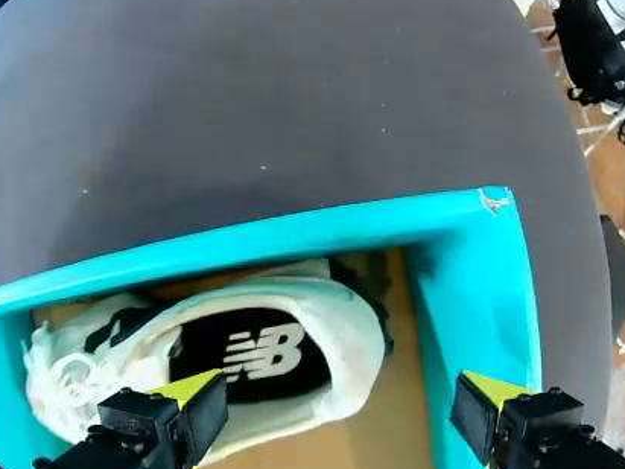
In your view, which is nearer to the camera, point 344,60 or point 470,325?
point 470,325

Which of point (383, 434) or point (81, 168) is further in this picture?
point (81, 168)

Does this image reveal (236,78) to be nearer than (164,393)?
No

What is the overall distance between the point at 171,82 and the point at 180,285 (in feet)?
0.587

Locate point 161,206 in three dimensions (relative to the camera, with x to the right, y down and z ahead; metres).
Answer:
(-0.121, -0.024, 0.238)

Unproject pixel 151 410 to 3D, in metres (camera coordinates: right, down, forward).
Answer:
(-0.044, 0.045, 0.068)

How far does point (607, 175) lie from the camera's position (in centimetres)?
103.7

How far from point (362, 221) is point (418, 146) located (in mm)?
175

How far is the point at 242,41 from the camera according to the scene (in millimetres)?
254

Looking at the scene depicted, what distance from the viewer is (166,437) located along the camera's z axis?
0.065 meters

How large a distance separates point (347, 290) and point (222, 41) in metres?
0.253

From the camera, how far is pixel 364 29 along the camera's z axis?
0.840 feet

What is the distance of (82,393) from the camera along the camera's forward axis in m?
0.132

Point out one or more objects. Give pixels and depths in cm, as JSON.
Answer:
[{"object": "box", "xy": [467, 277], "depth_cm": 13.6}, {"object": "shoe", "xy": [256, 340], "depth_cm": 18.2}]

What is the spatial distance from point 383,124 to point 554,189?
17.6cm

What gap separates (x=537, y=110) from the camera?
250mm

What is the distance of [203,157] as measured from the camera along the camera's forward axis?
9.52 inches

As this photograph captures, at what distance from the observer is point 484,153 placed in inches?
9.58
